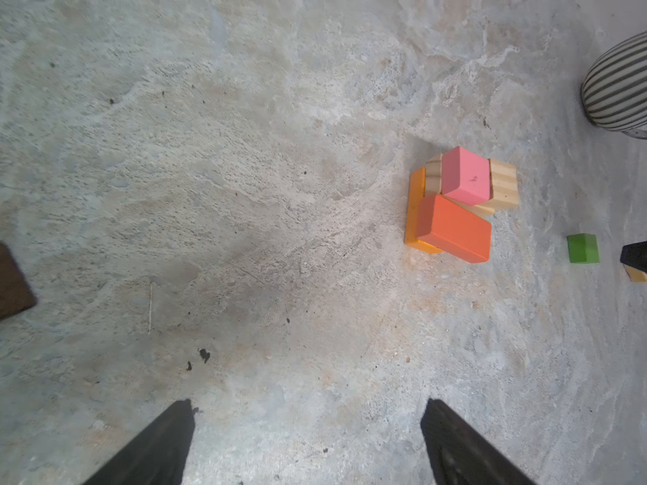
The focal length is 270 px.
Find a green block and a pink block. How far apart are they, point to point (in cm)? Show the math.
Green block: at (582, 243), depth ≈ 30.8 cm
Pink block: at (466, 186), depth ≈ 18.3 cm
Offset in the image plane ≈ 20.6 cm
Depth offset = 30.8 − 18.3 = 12.5 cm
Total distance = √(offset in the image plane² + depth offset²) = √(20.6² + 12.5²) = 24.1 cm
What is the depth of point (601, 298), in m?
0.336
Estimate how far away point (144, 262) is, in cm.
13.9
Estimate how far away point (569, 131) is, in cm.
35.2
